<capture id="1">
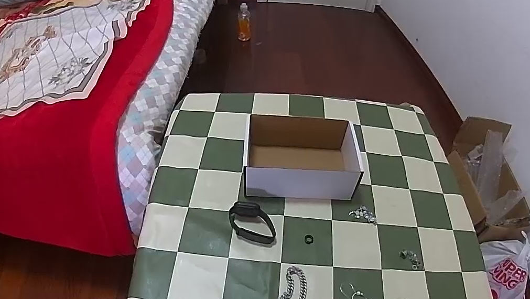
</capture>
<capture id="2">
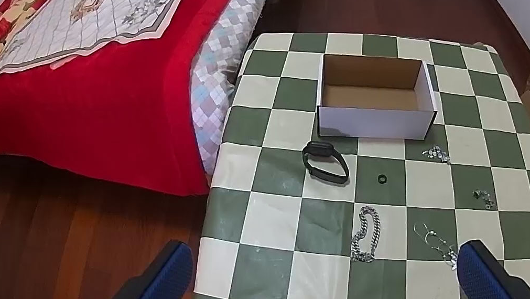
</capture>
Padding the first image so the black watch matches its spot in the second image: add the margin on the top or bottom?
Bottom.
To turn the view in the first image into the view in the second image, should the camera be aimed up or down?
Down.
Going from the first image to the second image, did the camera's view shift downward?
Yes.
